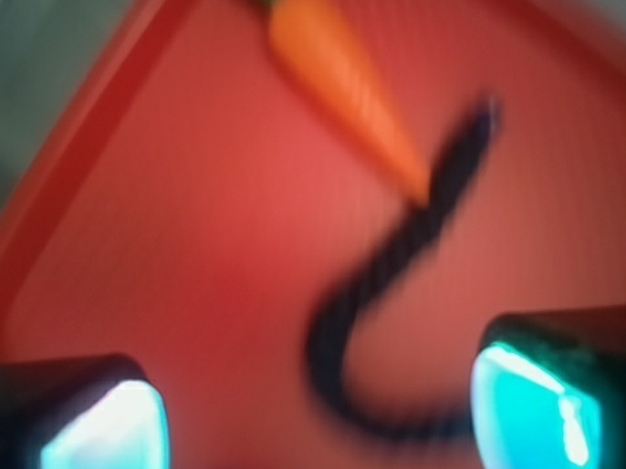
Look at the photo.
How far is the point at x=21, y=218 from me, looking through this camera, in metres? That's 0.174 m.
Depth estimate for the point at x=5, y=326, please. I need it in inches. The camera is 7.4 in from the point at x=5, y=326.
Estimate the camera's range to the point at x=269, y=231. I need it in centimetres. Looks like 18.7 cm.
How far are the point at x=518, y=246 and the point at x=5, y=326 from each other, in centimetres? Best guess: 23.1 cm.
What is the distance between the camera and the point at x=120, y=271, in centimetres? About 18.7 cm from the camera.
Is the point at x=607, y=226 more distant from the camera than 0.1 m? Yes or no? yes
